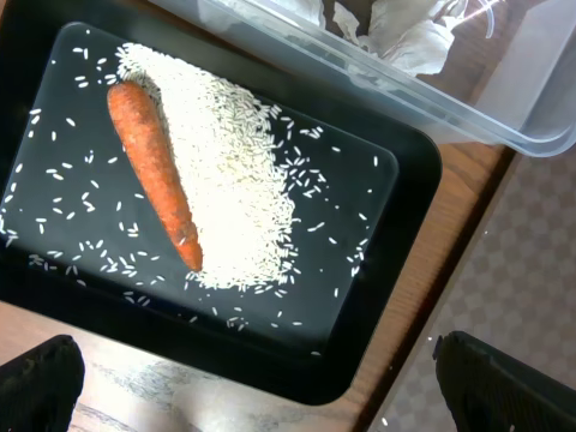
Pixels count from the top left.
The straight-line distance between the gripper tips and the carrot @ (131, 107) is 18.7 cm.
